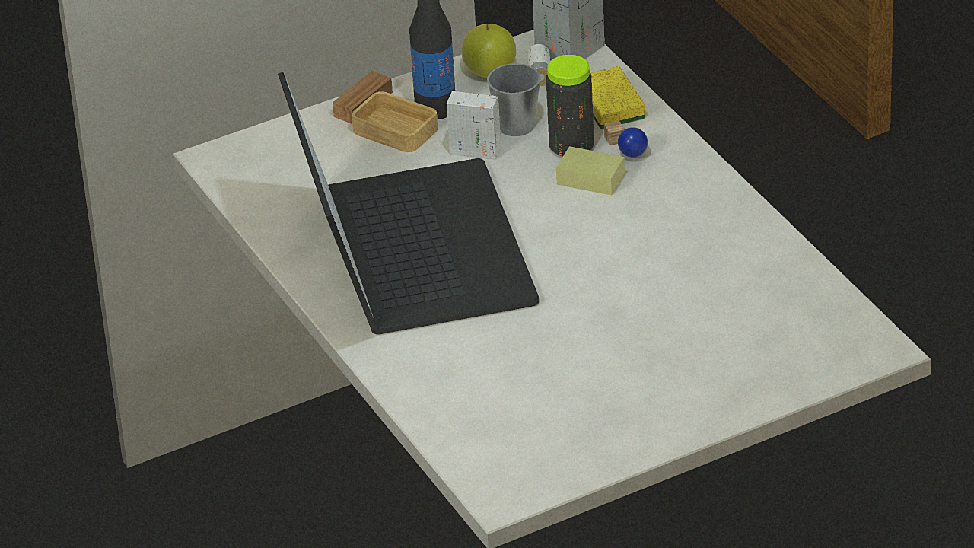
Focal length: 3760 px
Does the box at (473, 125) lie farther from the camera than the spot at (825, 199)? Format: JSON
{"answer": false}
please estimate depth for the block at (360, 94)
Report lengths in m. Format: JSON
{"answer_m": 5.44}
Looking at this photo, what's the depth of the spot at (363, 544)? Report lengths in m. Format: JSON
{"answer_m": 5.99}
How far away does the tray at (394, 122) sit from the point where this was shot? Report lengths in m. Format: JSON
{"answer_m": 5.42}
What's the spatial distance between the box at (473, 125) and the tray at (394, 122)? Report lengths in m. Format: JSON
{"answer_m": 0.16}
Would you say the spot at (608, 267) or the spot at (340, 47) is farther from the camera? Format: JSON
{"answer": "spot at (340, 47)"}
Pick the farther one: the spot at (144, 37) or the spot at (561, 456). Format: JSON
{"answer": "spot at (144, 37)"}
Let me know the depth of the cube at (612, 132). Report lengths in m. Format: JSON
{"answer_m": 5.34}
